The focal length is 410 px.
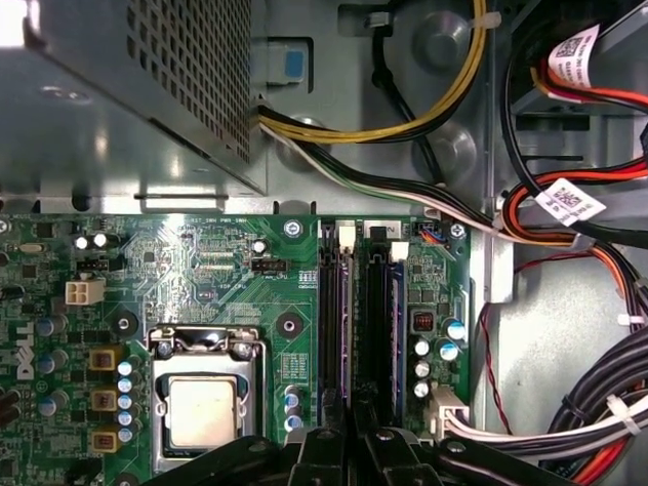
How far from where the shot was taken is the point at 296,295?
180 mm

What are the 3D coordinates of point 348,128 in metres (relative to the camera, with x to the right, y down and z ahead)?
(0.011, -0.053, 0.190)

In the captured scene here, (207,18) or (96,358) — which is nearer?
(207,18)

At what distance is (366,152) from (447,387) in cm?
10.9

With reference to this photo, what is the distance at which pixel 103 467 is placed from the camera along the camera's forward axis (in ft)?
0.598

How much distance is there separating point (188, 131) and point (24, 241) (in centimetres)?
14.7

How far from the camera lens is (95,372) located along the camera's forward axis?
0.181 meters

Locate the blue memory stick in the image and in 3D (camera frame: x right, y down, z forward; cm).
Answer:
(396, 325), at (2.9, 3.3, 16.1)

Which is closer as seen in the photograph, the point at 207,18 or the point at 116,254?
the point at 207,18

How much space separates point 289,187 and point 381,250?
54 millimetres

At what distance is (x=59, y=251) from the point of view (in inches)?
7.15

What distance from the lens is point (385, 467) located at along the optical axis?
0.081m

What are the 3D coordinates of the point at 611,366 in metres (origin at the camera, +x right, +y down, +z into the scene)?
(0.094, 0.040, 0.132)

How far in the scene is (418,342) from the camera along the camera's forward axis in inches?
6.70

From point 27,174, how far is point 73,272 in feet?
0.225

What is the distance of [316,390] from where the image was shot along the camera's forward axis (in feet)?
0.577

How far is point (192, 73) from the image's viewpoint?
0.087 metres

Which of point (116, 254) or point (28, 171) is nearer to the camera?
point (28, 171)
